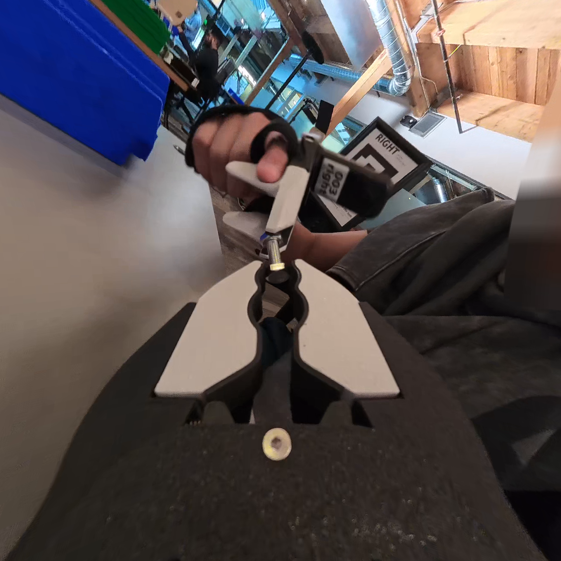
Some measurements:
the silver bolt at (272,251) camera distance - 14 cm.
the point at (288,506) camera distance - 4 cm.
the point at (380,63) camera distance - 336 cm.
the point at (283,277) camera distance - 14 cm.
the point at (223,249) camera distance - 192 cm.
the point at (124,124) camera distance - 27 cm.
